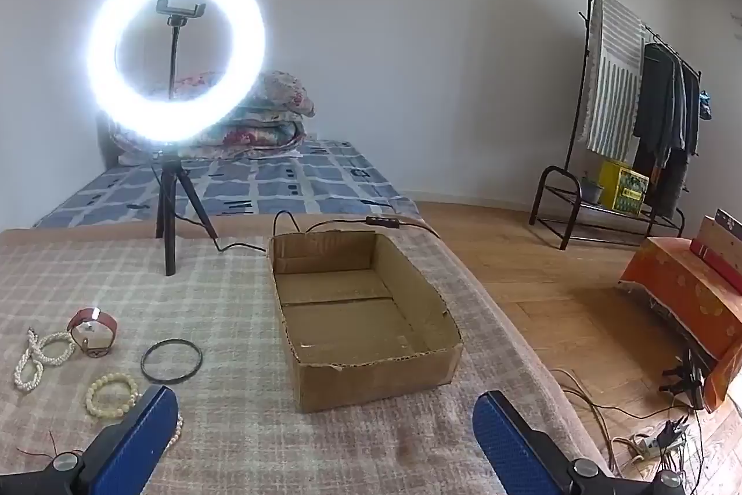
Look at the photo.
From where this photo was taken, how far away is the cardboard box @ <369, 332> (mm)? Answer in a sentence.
It's 423 mm away.
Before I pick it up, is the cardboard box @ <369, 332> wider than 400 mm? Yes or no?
No
